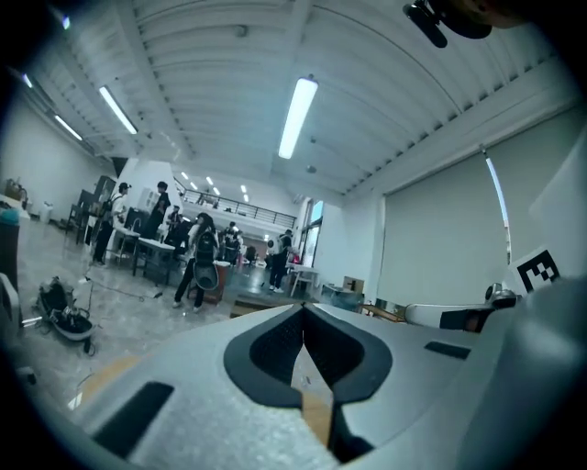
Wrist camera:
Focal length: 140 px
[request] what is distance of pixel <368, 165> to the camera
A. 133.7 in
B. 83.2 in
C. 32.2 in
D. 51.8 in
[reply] B.
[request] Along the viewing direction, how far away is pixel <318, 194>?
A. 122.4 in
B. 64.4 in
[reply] A.
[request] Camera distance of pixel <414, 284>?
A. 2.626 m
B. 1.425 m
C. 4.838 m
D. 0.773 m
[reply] B.
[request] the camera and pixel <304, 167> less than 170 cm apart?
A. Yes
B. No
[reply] B.
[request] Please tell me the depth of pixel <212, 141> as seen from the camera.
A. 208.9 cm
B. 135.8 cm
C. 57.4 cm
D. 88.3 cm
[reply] A.
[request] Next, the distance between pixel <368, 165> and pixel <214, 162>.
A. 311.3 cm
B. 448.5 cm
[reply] A.
